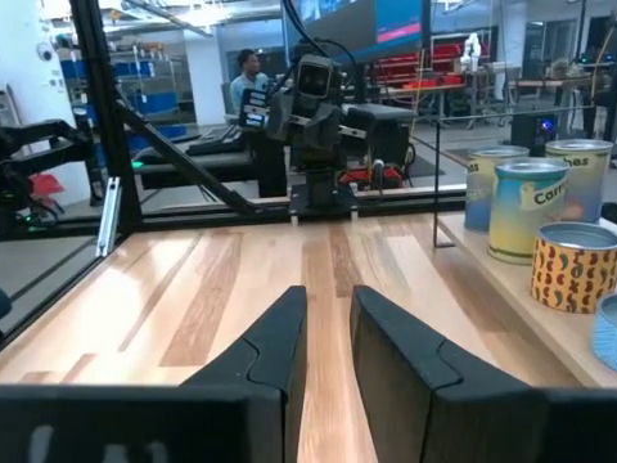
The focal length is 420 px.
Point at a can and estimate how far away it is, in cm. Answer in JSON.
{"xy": [530, 193], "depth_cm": 40.8}
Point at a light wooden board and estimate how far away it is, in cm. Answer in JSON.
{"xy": [563, 328], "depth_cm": 32.4}
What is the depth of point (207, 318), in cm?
47.8
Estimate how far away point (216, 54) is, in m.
4.09
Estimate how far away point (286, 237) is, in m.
0.71
